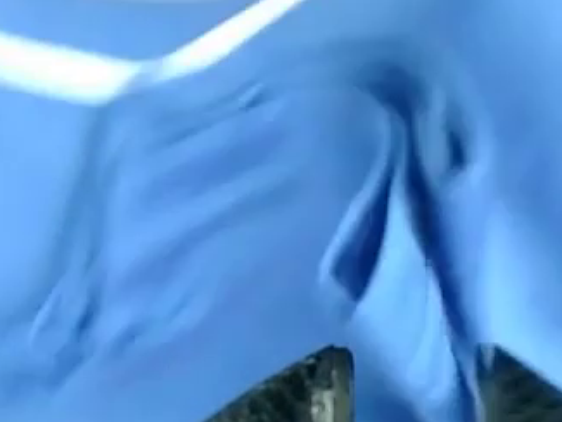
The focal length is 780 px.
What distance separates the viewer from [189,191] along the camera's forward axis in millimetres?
159

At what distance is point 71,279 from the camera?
0.541 ft

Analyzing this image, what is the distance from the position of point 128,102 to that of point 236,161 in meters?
0.023

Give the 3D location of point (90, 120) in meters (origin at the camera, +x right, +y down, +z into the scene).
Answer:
(-0.036, -0.017, 0.161)

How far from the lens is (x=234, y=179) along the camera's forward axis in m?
0.157

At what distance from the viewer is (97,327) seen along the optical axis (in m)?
0.165

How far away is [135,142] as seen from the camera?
0.160 meters

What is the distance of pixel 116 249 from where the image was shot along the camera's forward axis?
16.3 centimetres

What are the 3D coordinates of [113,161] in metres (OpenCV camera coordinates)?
(-0.032, -0.009, 0.161)

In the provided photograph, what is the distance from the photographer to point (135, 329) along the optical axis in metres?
0.164

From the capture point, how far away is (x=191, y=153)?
0.158 m

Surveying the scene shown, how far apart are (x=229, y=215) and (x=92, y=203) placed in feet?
0.089

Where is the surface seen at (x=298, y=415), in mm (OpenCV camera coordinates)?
(2, 30, 114)

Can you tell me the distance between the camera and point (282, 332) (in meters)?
0.157
